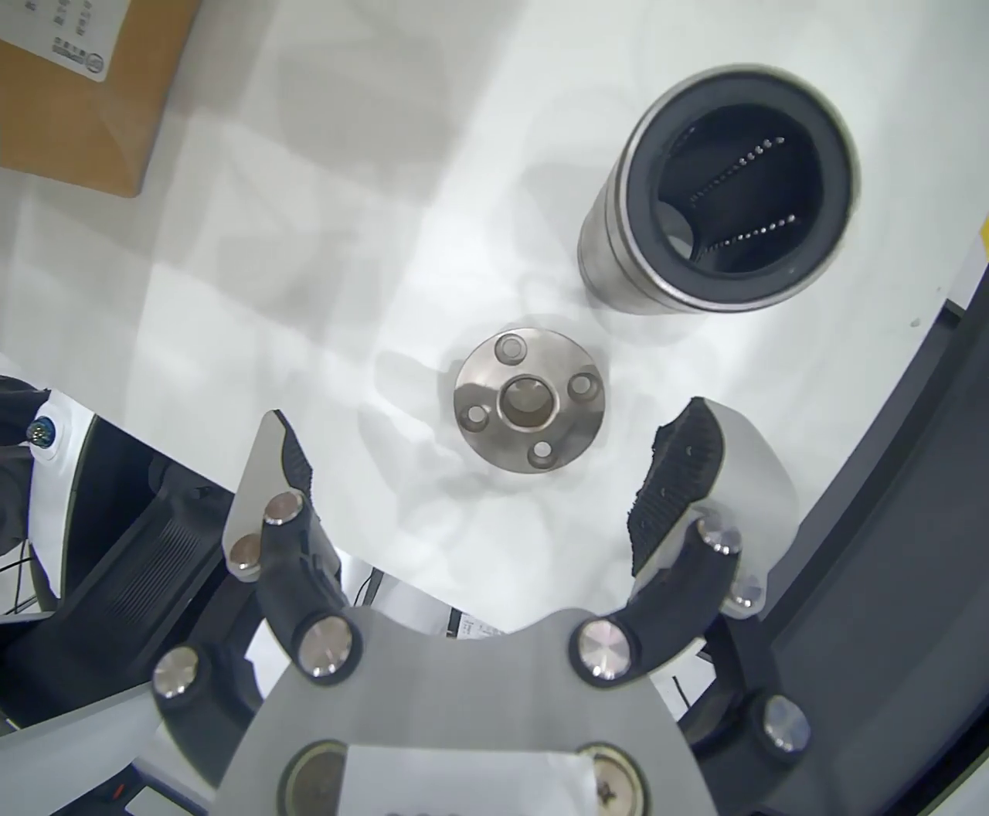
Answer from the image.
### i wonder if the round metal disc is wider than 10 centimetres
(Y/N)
N

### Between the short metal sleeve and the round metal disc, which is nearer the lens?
The short metal sleeve

